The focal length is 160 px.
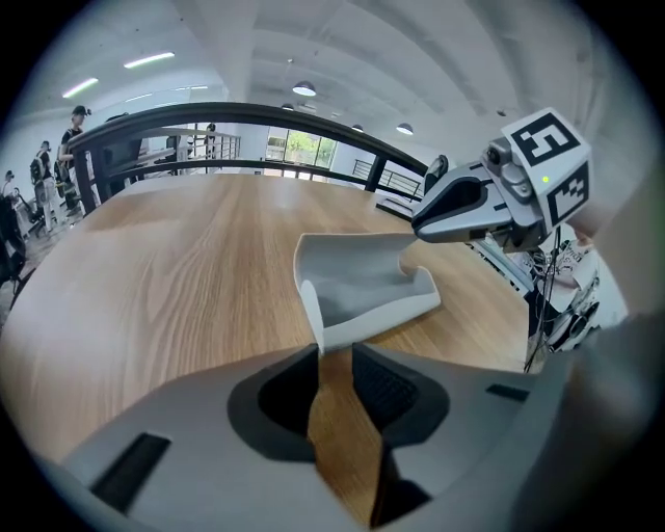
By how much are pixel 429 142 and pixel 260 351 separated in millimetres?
5938

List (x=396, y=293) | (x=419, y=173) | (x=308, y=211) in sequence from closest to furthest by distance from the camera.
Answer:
1. (x=396, y=293)
2. (x=308, y=211)
3. (x=419, y=173)

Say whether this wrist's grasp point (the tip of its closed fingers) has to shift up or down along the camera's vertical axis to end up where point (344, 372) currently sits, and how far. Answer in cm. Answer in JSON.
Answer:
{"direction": "down", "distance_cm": 2.6}

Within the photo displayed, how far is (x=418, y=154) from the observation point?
3.97 meters

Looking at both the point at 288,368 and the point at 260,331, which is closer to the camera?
the point at 288,368

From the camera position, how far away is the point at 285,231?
233mm

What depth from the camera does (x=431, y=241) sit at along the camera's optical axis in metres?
0.15

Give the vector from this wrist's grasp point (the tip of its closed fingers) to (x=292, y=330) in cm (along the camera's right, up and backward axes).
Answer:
(-3.9, 0.1, -0.9)

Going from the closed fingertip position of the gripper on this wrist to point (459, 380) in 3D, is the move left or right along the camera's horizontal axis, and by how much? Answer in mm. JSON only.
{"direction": "right", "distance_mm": 41}

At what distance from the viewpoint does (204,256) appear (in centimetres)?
15.2

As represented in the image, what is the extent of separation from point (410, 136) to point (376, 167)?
208.11 inches

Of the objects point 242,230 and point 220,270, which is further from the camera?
point 242,230

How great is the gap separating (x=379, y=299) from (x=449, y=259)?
290 millimetres

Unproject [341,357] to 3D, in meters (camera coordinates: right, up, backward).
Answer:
(0.008, -0.073, -0.113)

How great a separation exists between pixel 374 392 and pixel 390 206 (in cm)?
54.5

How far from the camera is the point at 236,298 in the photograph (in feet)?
0.42

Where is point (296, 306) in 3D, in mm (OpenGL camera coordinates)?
(-32, -37, -139)

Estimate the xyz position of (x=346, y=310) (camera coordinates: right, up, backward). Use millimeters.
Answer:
(14, -42, -145)

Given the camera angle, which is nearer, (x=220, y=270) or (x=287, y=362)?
(x=287, y=362)

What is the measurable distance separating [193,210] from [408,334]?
0.37m

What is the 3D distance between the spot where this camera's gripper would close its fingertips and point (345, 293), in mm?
56

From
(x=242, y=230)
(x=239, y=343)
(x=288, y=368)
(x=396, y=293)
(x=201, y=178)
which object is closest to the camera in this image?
(x=288, y=368)

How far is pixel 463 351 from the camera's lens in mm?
133

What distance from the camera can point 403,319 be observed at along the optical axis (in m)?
0.14

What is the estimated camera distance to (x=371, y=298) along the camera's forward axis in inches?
6.23

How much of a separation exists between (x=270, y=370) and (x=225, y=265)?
0.442 feet

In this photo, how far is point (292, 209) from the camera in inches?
12.01
